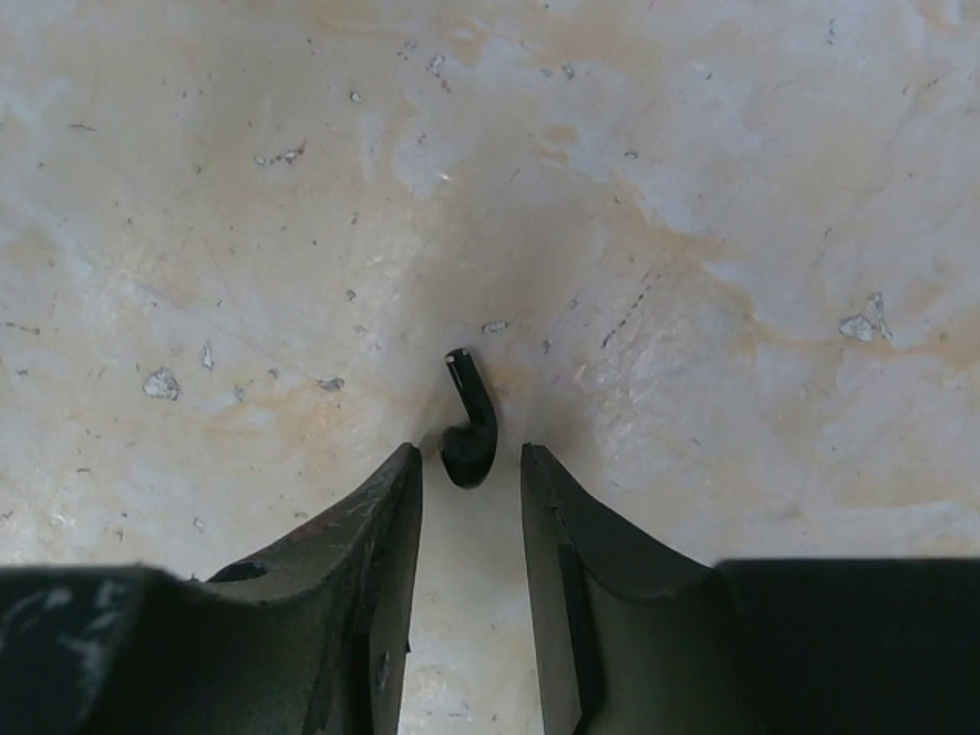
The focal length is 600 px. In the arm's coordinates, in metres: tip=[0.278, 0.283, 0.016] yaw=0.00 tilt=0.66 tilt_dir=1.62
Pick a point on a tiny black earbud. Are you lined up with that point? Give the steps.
Tiny black earbud: at (467, 450)
Where the gripper would land, going straight down: (475, 452)
Offset right in the picture: about -0.001 m
Offset up in the picture: about 0.000 m
Picture right, in the arm's axes = (cos(yaw), sin(yaw)) = (cos(0.00), sin(0.00)) = (1.000, 0.000)
Picture up, in the arm's axes = (-sin(yaw), cos(yaw)) = (0.000, 1.000)
Move = offset right * picture right + offset up * picture up = -0.001 * (1.000, 0.000) + 0.000 * (0.000, 1.000) = (-0.001, 0.000) m
Target = tip + move = (0.278, 0.283) + (-0.001, 0.000) = (0.277, 0.283) m
Distance to move = sqrt((-0.001)^2 + 0.000^2) = 0.001 m
Lined up (within 0.02 m)? 0.001 < 0.02, so yes
